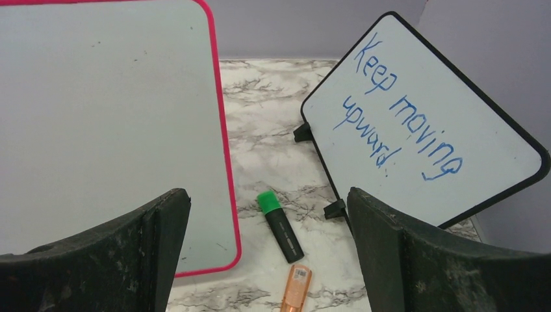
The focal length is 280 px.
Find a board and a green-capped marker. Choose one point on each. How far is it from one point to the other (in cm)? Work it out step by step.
Board: pixel (420, 142), depth ≈ 32.4 cm
Green-capped marker: pixel (268, 203), depth ≈ 39.9 cm
Difference in the image plane ≈ 19.5 cm
Depth difference = 39.9 - 32.4 = 7.5 cm
Straight-line distance = √(difference in the image plane² + depth difference²) = √(19.5² + 7.5²) = 20.9 cm
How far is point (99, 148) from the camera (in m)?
0.282
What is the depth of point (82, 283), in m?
0.071
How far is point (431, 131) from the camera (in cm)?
31.6
